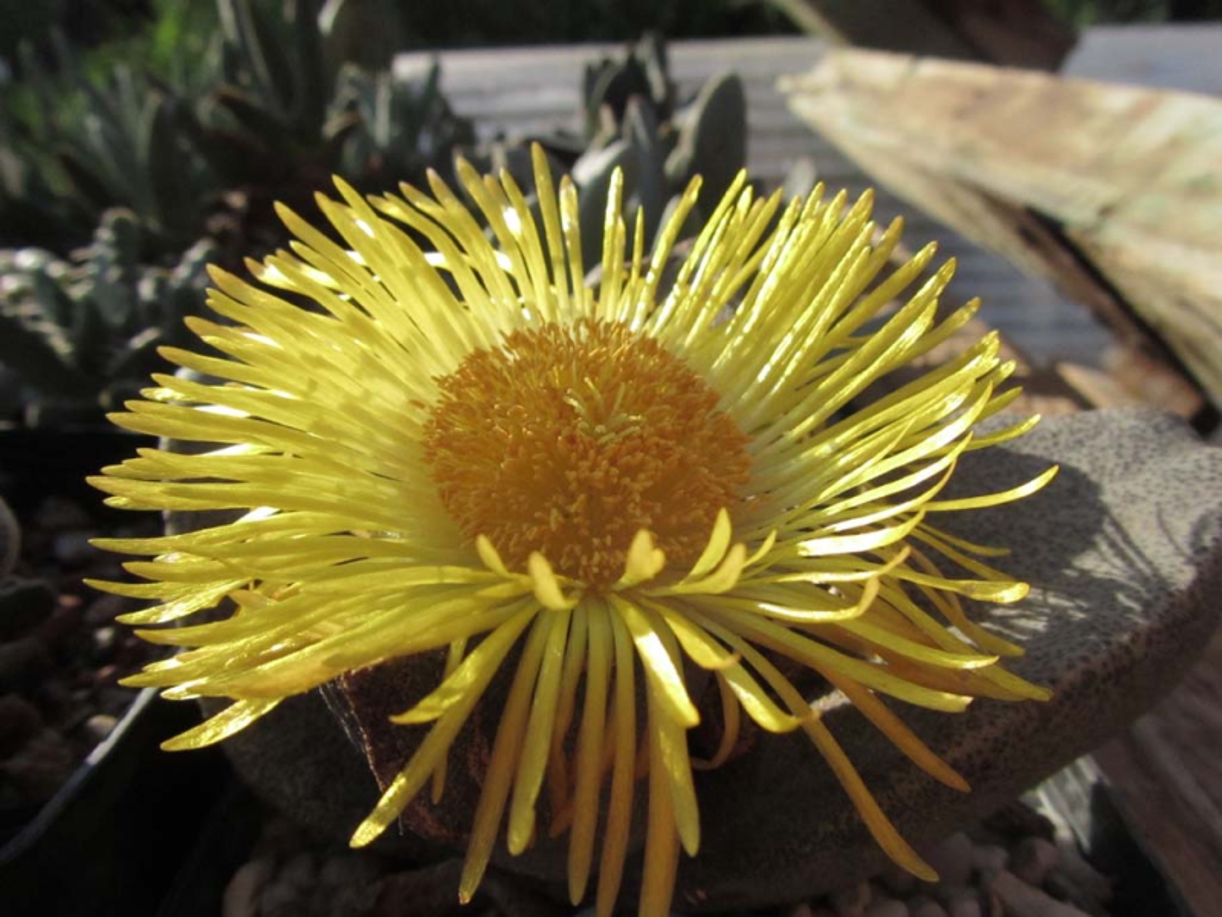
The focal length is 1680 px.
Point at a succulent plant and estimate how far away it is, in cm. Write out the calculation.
Location: (639, 139)
Opposite edges: (477, 164), (746, 115)
Size in pixels = √((746 - 477)² + (164 - 115)²) = 273 px
True size ≈ 2.9 cm
Distance = focal length · true size / size in pixels = 1680 · 2.9 / 273 = 17.8 cm
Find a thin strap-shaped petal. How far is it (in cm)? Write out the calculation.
Location: (590, 752)
Opposite edges: (575, 902), (602, 605)
Size in pixels = √((602 - 575)² + (902 - 605)²) = 298 px
True size ≈ 1.9 cm
Distance = focal length · true size / size in pixels = 1680 · 1.9 / 298 = 10.7 cm
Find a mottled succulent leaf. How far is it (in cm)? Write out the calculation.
Location: (714, 136)
Opposite edges: (707, 196), (730, 74)
Size in pixels = √((730 - 707)² + (196 - 74)²) = 124 px
True size ≈ 1.3 cm
Distance = focal length · true size / size in pixels = 1680 · 1.3 / 124 = 17.6 cm
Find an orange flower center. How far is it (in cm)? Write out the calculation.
Location: (584, 448)
Opposite edges: (428, 427), (749, 473)
Size in pixels = √((749 - 428)² + (473 - 427)²) = 324 px
True size ≈ 2.4 cm
Distance = focal length · true size / size in pixels = 1680 · 2.4 / 324 = 12.4 cm
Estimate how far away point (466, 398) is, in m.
0.13
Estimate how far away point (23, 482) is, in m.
0.17
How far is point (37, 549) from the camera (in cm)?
16.4
